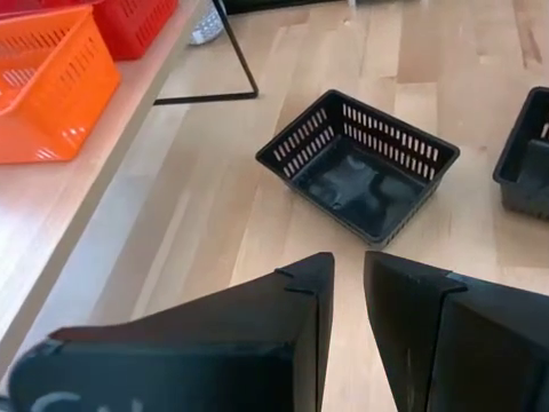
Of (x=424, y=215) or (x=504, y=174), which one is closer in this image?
(x=504, y=174)

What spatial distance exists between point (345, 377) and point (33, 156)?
0.979ft

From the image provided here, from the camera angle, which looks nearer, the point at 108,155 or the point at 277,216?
the point at 108,155

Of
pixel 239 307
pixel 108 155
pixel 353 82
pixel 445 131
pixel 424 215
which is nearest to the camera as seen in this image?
pixel 239 307

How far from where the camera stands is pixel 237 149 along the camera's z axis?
50.8cm

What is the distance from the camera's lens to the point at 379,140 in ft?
1.310

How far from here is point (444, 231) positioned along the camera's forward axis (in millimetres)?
337

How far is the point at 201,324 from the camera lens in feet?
0.152

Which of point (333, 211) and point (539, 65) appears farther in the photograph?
point (539, 65)

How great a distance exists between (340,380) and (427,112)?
324 millimetres

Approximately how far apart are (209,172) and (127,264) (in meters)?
0.150

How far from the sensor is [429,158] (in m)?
0.352

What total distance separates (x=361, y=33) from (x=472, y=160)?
1.032ft

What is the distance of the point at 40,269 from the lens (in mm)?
249

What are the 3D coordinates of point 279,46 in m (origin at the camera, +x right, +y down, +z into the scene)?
(0.010, -0.270, 0.631)

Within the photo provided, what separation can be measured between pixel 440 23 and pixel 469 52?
88 mm

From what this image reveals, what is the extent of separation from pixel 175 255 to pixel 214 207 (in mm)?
72

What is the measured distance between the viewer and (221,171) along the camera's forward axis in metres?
0.492

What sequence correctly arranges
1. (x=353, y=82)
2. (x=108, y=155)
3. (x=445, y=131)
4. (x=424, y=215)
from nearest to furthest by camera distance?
1. (x=108, y=155)
2. (x=424, y=215)
3. (x=445, y=131)
4. (x=353, y=82)

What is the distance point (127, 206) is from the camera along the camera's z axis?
1.669ft

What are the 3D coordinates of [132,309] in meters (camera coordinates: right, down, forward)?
(-0.147, 0.108, 0.401)

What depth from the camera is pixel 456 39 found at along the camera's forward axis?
1.648 feet

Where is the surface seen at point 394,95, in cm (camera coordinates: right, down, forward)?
(15.8, -14.5, 47.4)
